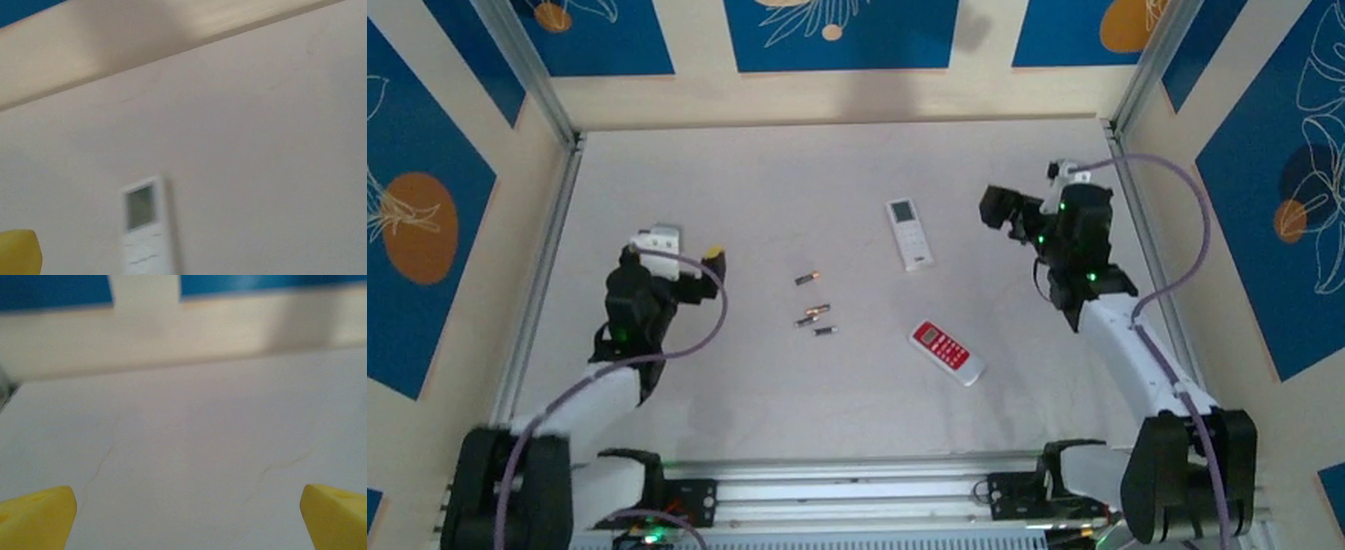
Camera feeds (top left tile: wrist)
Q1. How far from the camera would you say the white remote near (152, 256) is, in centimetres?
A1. ~34.2cm

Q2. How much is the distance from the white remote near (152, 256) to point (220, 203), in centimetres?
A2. ~8.4cm

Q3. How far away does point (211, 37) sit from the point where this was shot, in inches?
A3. ~19.8in

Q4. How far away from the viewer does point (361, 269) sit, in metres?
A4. ~0.256m

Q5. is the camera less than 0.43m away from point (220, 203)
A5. yes

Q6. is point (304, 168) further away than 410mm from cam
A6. no

